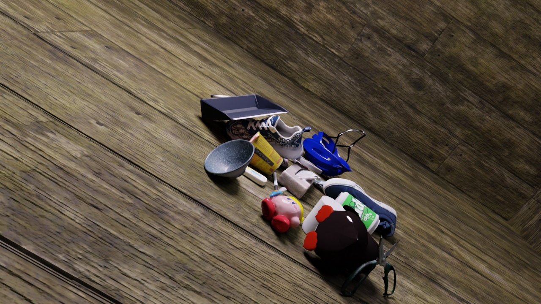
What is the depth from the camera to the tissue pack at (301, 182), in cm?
124.0
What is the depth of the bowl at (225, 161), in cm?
100.9
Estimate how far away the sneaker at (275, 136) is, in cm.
125.0
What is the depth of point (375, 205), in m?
1.204
